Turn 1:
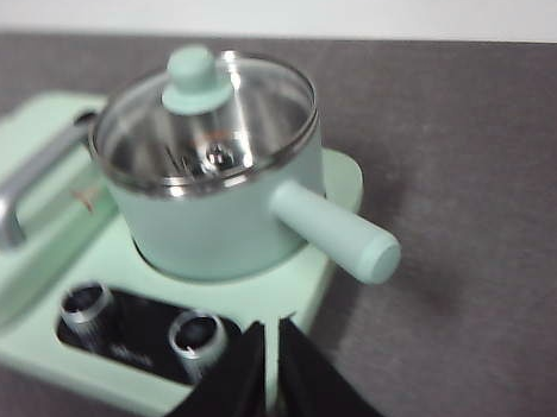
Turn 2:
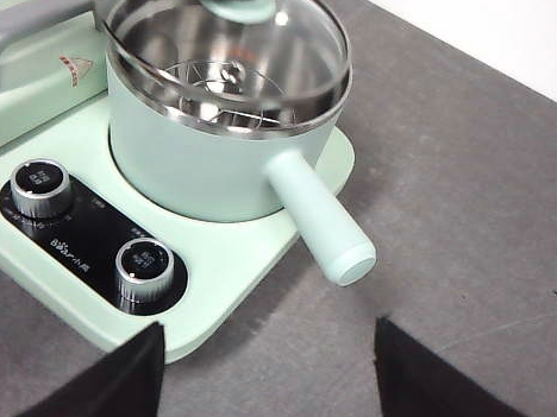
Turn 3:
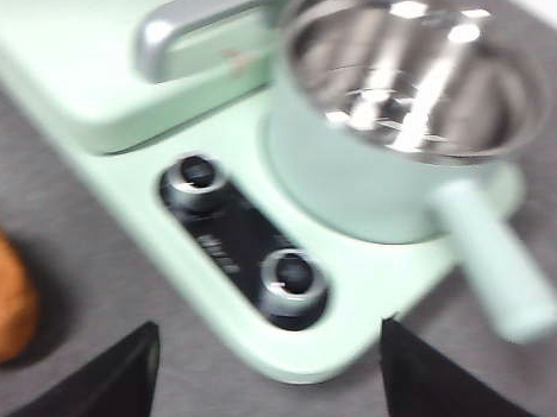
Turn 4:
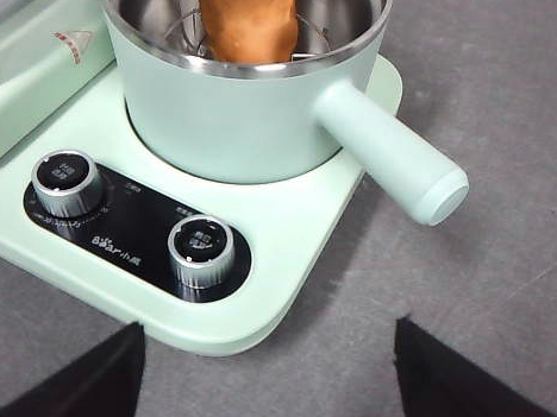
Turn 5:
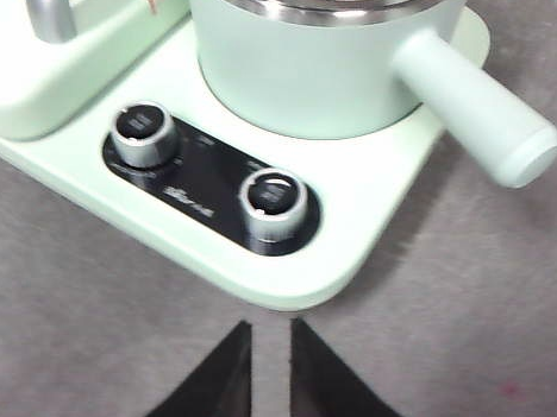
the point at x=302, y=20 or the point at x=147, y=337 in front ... The point at x=302, y=20
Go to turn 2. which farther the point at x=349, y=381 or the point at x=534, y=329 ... The point at x=534, y=329
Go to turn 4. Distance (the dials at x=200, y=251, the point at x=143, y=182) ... 7.1cm
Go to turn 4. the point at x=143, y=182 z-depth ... 31.1cm
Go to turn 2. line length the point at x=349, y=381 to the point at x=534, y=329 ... 17.2cm
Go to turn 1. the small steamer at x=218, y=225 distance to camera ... 33.6cm
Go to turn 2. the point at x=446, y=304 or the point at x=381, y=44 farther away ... The point at x=381, y=44
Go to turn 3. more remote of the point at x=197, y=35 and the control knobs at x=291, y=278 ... The point at x=197, y=35
